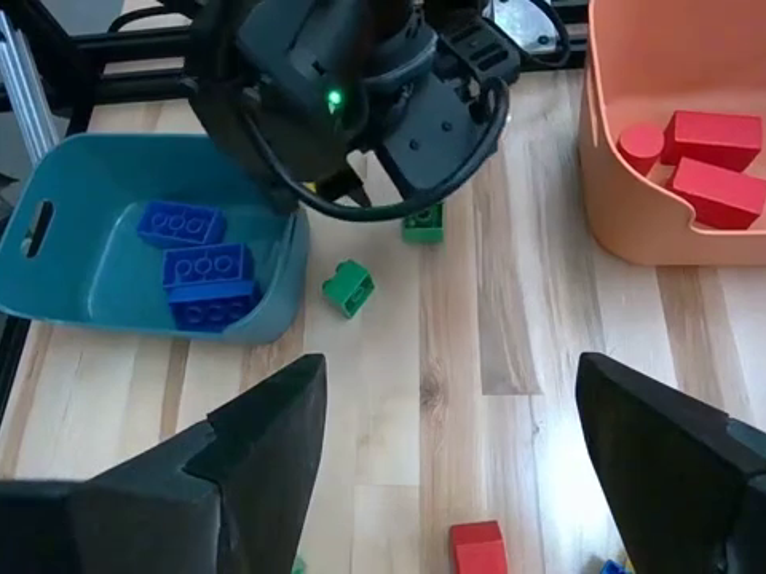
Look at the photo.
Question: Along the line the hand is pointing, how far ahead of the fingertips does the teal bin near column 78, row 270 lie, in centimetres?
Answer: 29.3 centimetres

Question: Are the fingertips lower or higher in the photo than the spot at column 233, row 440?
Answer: higher

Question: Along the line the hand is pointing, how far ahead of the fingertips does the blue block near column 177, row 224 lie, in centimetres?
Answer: 31.1 centimetres

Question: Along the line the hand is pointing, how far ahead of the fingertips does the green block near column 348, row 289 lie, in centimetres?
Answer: 24.9 centimetres

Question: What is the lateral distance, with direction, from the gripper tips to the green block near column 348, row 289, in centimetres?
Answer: left 4.5 centimetres

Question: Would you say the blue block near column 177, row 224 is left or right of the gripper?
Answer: left

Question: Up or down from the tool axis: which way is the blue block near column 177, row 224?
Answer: down

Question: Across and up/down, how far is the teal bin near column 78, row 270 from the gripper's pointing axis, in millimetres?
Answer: left 265 millimetres and down 74 millimetres

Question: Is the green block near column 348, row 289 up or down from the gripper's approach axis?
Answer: down

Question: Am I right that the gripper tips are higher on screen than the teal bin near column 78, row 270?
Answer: no

